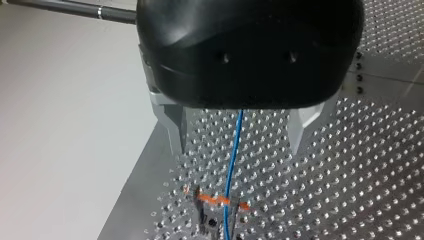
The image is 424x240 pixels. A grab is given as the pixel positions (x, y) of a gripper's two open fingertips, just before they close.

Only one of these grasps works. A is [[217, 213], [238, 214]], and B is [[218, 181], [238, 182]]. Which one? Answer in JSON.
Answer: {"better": "B", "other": "off_balance"}

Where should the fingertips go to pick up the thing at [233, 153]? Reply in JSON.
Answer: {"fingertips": [[220, 170], [241, 174]]}

